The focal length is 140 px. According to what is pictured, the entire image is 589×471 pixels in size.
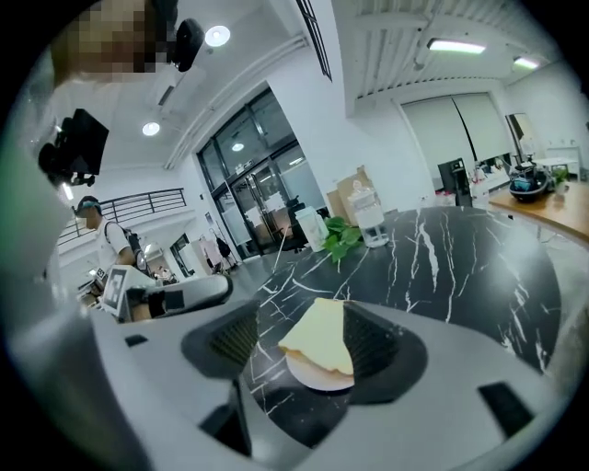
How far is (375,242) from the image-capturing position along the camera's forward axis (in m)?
0.40

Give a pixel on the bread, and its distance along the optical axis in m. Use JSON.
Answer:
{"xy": [319, 336], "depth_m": 0.193}

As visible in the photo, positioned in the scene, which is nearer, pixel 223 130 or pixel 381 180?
pixel 381 180

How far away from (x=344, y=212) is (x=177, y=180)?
6147 millimetres

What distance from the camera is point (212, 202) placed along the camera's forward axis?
429.8cm

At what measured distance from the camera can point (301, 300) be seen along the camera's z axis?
1.052 ft

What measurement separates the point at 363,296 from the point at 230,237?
5.00 m

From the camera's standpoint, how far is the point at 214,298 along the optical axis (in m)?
0.13

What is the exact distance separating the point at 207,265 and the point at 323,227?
4612mm

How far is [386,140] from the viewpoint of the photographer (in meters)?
2.31

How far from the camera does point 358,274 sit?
0.32 m

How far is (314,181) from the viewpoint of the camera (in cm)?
331.1

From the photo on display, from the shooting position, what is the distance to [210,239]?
4242 millimetres

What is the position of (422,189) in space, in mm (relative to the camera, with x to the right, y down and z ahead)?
(2722, -986, 2373)

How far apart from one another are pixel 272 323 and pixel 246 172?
425.4cm

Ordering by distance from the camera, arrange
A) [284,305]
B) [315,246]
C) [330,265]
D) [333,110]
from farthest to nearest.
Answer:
1. [333,110]
2. [315,246]
3. [330,265]
4. [284,305]

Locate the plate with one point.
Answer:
(317,379)

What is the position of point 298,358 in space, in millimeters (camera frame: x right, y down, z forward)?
(0, 181, 165)

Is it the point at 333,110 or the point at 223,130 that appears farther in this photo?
the point at 223,130
